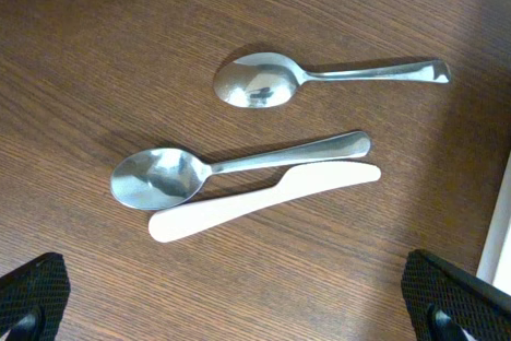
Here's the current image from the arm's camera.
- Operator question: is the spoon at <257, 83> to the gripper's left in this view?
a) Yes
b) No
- b
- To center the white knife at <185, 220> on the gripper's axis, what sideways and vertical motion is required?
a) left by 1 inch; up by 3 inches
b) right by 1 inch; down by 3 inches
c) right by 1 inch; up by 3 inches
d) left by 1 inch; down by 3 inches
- d
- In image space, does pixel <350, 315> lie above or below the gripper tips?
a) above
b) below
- b
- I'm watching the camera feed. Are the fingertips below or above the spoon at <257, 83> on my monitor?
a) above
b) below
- b
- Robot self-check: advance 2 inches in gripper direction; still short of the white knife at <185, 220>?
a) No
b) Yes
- b
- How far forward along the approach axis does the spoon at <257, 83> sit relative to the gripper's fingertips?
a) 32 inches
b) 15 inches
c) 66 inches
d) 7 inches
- d
